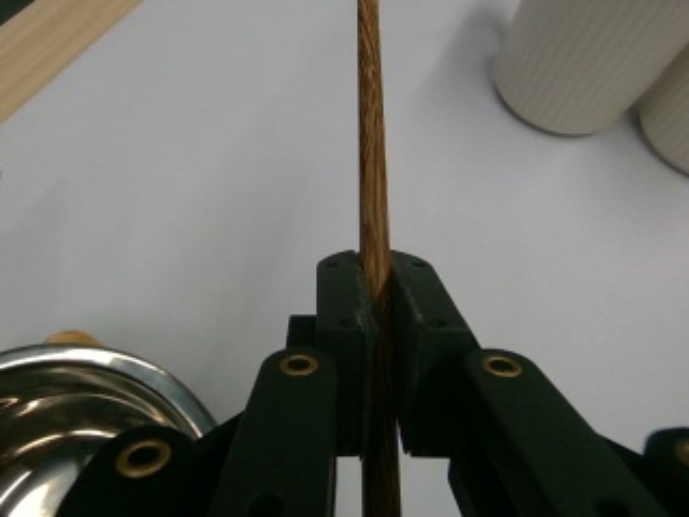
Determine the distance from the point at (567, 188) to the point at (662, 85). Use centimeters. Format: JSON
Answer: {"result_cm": 8.6}
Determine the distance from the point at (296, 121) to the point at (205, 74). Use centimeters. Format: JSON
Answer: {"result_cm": 6.8}
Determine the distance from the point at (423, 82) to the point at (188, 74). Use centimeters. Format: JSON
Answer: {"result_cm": 15.0}
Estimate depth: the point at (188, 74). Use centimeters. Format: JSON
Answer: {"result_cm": 29.0}
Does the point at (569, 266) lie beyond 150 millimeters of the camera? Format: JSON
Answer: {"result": true}
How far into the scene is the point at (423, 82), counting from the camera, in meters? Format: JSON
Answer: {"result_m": 0.304}
